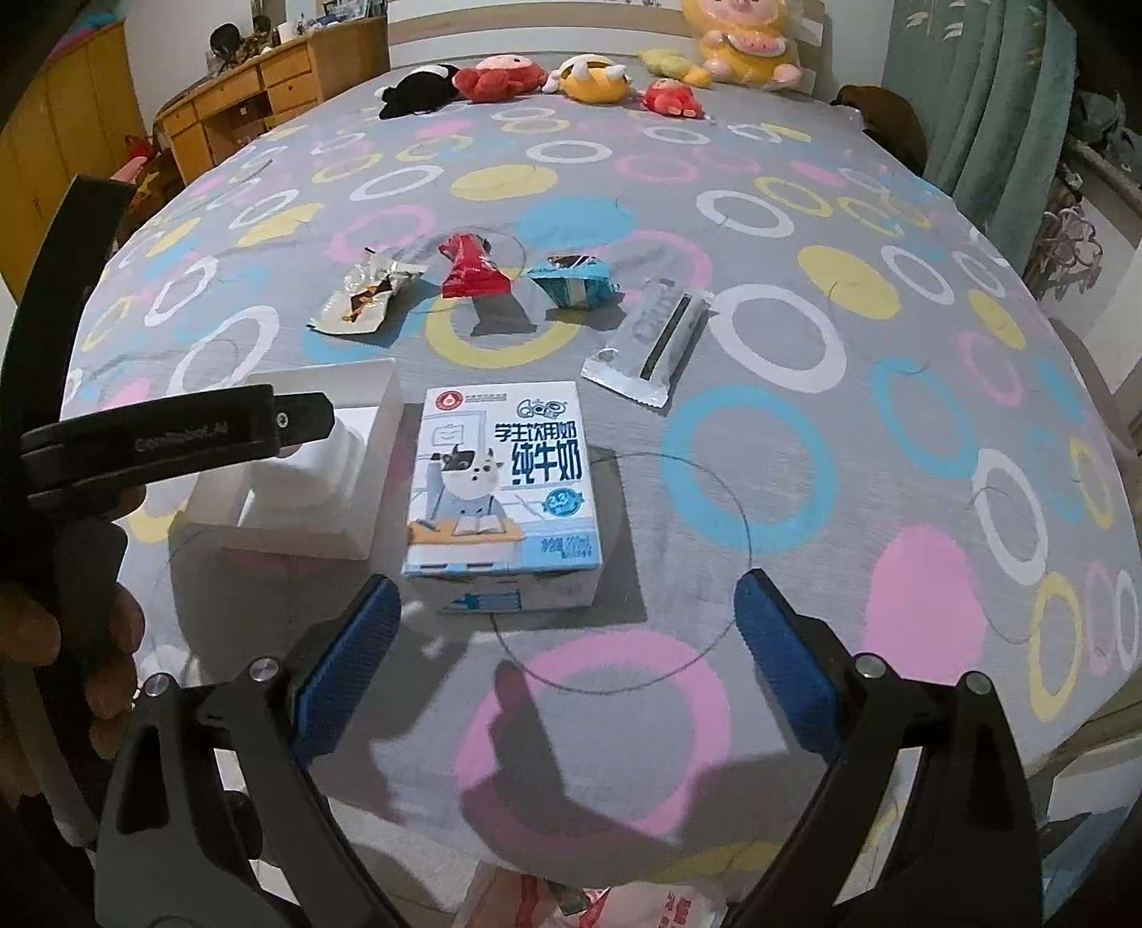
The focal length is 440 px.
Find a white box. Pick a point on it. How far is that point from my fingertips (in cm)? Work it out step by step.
Where the fingertips would meet: pixel (574, 580), depth: about 12.9 cm
White box: pixel (501, 500), depth: about 14.5 cm
Forward = object depth - fingertip depth = 14.5 - 12.9 = 1.6 cm
Right of the fingertips: about -2.4 cm
Down from the fingertips: about -2.3 cm
Distance = sqrt(forward^2 + right^2 + down^2) = sqrt(1.6^2 + (-2.4)^2 + (-2.3)^2) = 3.7 cm
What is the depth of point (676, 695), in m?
0.148
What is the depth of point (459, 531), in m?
0.137
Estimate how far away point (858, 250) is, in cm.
34.8
